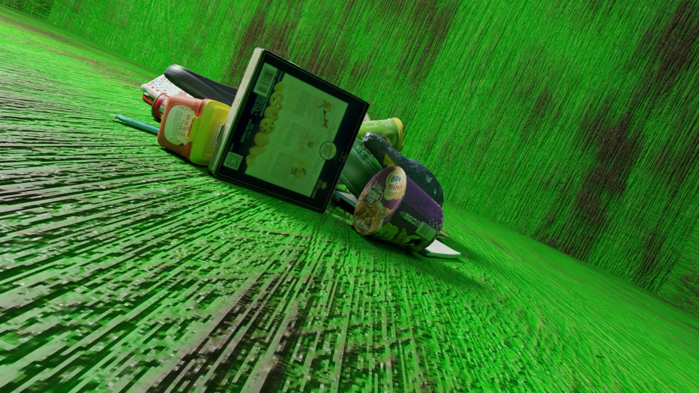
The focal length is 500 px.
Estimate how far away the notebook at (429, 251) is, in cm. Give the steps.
Edge pixels: (333, 193), (455, 258)
Actual span ≈ 24.5 cm
Span in pixels = √((455 - 333)² + (258 - 193)²) = 138 px
Depth = focal length · actual span / span in pixels = 500 · 24.5 / 138 = 88.8 cm
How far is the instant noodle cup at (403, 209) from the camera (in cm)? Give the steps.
Edge pixels: (366, 185), (428, 246)
Actual span ≈ 12.9 cm
Span in pixels = √((428 - 366)² + (246 - 185)²) = 87 px
Depth = focal length · actual span / span in pixels = 500 · 12.9 / 87 = 74.1 cm
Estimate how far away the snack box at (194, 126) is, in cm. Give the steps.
Edge pixels: (213, 100), (190, 162)
Actual span ≈ 9.3 cm
Span in pixels = √((213 - 190)² + (162 - 100)²) = 66 px
Depth = focal length · actual span / span in pixels = 500 · 9.3 / 66 = 70.5 cm
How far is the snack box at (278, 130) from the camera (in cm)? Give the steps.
Edge pixels: (313, 73), (264, 192)
Actual span ≈ 18.4 cm
Span in pixels = √((313 - 264)² + (192 - 73)²) = 129 px
Depth = focal length · actual span / span in pixels = 500 · 18.4 / 129 = 71.3 cm
